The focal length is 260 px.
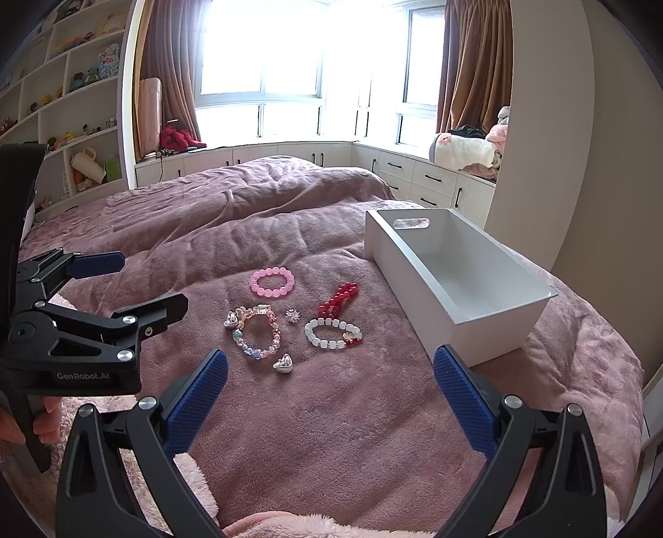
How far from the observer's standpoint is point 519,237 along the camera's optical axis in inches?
34.41

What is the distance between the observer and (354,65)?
217.6cm

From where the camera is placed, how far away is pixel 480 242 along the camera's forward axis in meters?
0.375

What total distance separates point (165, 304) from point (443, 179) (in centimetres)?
168.8

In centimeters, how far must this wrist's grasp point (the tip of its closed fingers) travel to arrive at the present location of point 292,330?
20.9

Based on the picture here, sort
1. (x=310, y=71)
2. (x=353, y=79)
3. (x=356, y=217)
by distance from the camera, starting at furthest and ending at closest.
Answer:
(x=353, y=79) → (x=310, y=71) → (x=356, y=217)

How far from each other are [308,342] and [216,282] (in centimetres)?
18.9

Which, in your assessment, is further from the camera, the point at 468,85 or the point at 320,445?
the point at 468,85

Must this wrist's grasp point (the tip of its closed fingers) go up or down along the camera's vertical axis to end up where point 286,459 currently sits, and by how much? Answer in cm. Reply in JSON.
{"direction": "down", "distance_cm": 13.3}

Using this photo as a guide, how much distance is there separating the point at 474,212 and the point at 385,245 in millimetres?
1264

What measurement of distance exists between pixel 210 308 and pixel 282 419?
0.194 metres

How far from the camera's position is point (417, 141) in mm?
2174

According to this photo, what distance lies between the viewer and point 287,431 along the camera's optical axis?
210 millimetres

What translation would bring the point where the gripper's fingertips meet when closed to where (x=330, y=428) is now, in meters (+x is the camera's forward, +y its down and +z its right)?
(0.086, 0.112, -0.002)

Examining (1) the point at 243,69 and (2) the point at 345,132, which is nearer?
(1) the point at 243,69

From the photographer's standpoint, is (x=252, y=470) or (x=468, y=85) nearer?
(x=252, y=470)

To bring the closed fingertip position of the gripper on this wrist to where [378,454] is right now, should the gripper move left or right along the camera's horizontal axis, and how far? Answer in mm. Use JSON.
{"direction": "right", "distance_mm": 43}

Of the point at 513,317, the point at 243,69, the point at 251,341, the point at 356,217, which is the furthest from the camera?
the point at 243,69

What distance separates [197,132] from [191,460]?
2.223m

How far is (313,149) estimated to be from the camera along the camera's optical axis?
1.904 metres

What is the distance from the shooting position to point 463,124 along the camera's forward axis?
58.74 inches

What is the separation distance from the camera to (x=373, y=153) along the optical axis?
189.7 cm

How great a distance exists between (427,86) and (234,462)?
2.727 meters

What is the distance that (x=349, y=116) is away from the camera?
2.572 m

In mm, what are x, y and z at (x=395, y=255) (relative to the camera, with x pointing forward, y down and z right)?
(360, -30, 93)

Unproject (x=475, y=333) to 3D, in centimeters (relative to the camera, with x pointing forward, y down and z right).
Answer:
(22.4, 5.9, 14.7)

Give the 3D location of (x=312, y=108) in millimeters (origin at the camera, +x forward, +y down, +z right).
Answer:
(2284, -1776, -203)
